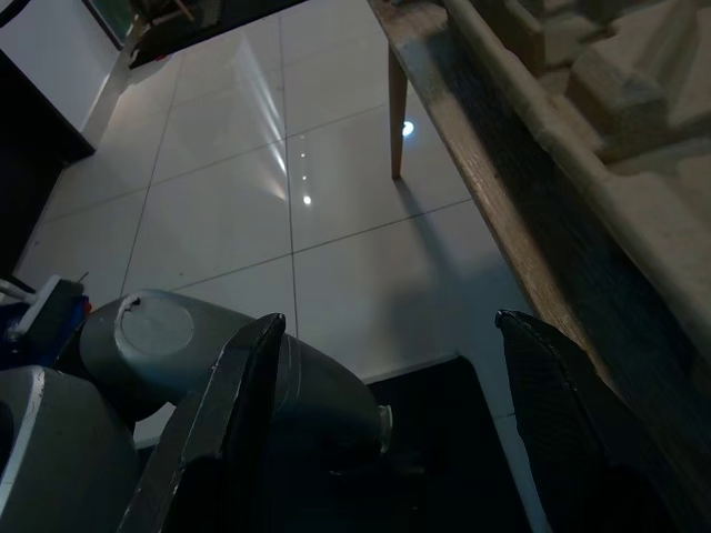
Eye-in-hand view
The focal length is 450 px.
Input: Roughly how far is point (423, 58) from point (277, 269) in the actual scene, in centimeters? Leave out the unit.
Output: 83.0
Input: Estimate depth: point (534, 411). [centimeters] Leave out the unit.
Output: 8.9
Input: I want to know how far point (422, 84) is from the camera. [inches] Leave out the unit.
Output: 10.1
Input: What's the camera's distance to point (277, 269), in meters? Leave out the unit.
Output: 1.061
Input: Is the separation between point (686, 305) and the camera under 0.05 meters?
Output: No
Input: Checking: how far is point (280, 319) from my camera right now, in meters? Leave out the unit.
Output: 0.108
